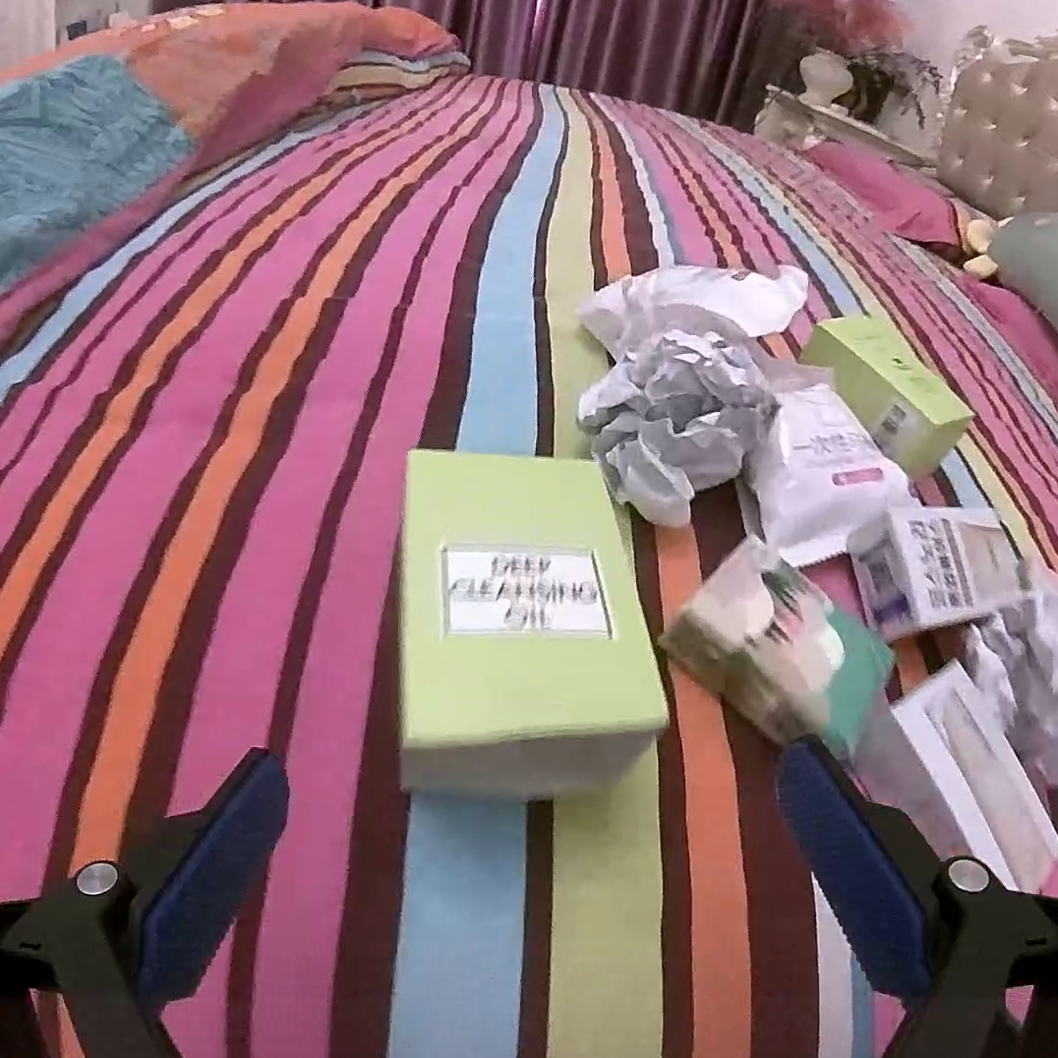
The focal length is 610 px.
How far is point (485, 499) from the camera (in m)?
0.152
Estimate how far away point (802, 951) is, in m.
0.140
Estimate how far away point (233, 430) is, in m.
0.220
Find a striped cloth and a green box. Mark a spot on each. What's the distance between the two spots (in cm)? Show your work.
Striped cloth: at (610, 1009), depth ≈ 12.8 cm
Green box: at (528, 658), depth ≈ 12.7 cm
Gap in the image plane ≈ 9.6 cm
Depth gap = 12.8 - 12.7 = 0.1 cm
Straight-line distance = √(gap in the image plane² + depth gap²) = √(9.6² + 0.1²) = 9.6 cm
